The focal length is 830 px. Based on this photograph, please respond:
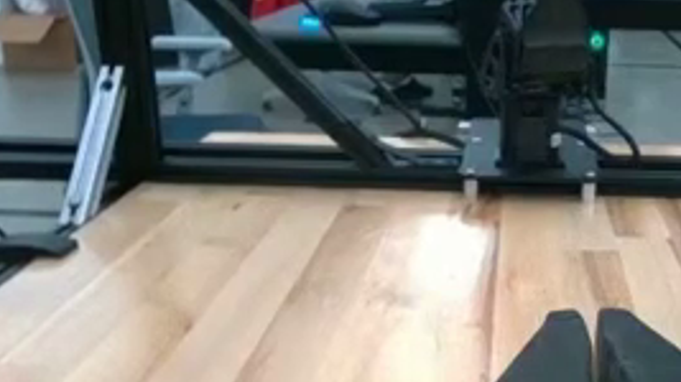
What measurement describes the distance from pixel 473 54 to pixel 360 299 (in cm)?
74.4

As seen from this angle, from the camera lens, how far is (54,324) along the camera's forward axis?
21.94 inches

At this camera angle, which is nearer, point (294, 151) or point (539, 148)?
point (539, 148)

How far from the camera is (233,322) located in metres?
0.54

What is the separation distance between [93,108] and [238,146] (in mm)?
151

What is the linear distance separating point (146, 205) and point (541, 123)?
0.35m

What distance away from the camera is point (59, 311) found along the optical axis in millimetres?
573

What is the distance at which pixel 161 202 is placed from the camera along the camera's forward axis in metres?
0.77

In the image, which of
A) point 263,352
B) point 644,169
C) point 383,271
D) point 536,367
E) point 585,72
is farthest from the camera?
point 644,169

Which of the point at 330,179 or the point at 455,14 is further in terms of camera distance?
the point at 455,14

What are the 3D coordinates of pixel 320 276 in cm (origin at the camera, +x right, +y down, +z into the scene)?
(-1.2, 6.0, 59.8)

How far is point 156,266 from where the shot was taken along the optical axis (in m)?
0.64

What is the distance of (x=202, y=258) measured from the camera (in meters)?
0.64

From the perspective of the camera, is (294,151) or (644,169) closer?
(644,169)

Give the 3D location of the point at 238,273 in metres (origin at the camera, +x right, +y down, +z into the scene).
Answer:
(-0.068, 0.059, 0.612)

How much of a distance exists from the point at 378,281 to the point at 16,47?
5678mm

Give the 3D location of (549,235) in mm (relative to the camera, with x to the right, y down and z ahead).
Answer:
(167, 36, 648)

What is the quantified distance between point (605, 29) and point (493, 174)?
0.56 m

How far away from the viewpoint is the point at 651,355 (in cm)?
8.3

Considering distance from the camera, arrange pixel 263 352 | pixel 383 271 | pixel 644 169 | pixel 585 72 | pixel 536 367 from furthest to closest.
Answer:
pixel 644 169, pixel 585 72, pixel 383 271, pixel 263 352, pixel 536 367

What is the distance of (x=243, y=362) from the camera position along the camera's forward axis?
0.49m

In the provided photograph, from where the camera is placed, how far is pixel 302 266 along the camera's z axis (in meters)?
0.62

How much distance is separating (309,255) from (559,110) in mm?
275
